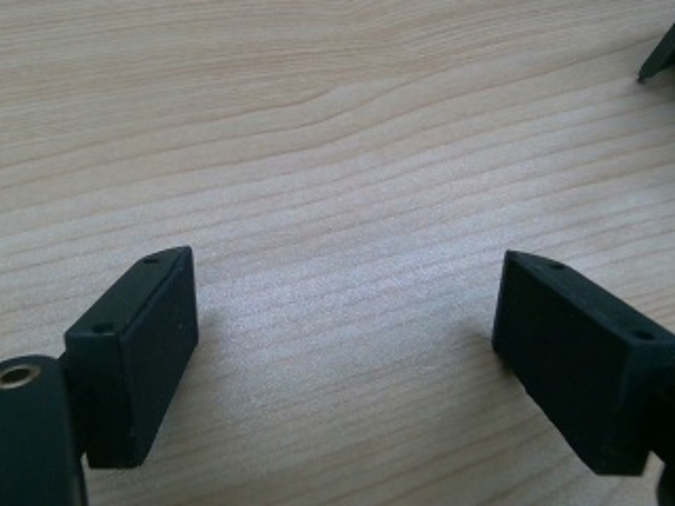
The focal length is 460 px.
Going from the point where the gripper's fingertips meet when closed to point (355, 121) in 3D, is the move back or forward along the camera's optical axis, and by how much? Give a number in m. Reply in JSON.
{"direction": "forward", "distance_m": 0.029}

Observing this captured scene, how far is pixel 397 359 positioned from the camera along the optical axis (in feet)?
0.35

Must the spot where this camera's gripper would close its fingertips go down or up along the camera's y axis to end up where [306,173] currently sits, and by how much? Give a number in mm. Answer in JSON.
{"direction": "up", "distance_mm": 30}

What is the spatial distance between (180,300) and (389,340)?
2.01 inches

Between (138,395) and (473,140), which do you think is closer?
(138,395)

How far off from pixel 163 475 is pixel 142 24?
5.83 inches

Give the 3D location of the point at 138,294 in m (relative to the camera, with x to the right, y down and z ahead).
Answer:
(-0.032, 0.007, 0.071)

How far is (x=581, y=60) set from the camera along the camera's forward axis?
0.536 ft

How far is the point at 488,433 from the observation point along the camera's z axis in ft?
0.33

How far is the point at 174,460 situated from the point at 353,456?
0.04 meters

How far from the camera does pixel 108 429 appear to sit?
0.06 metres

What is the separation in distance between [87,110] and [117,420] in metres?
0.11

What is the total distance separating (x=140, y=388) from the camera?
0.215 ft

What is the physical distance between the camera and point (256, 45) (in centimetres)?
15.6

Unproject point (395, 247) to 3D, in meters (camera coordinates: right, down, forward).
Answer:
(0.015, -0.001, 0.122)

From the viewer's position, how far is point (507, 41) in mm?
166

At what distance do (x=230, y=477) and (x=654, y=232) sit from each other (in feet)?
0.41

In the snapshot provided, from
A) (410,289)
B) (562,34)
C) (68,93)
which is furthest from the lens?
(562,34)

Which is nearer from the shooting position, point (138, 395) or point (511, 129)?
point (138, 395)

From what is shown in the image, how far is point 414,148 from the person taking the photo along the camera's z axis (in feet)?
0.46

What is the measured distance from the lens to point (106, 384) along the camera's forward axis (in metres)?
0.06

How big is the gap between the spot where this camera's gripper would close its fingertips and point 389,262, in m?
0.01

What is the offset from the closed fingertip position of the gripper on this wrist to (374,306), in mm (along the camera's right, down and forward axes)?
(8, 6, 0)

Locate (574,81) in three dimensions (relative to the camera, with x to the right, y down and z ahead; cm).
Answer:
(7.9, -5.7, 15.8)

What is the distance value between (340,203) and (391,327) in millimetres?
38

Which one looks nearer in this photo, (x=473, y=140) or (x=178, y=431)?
(x=178, y=431)

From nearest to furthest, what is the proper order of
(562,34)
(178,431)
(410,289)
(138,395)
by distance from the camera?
(138,395)
(178,431)
(410,289)
(562,34)
